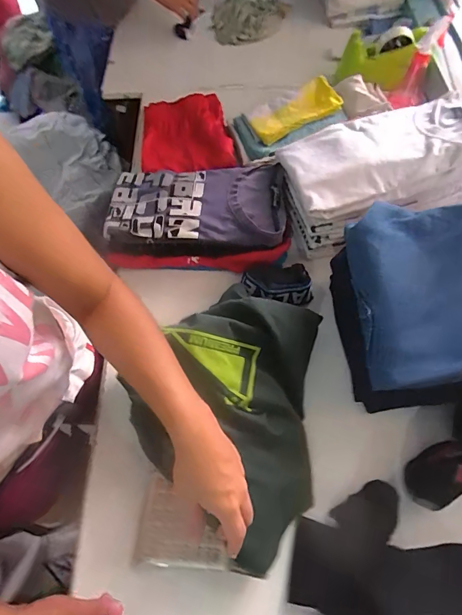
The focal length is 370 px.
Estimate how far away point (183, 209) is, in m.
0.651
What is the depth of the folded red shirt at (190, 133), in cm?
79.0
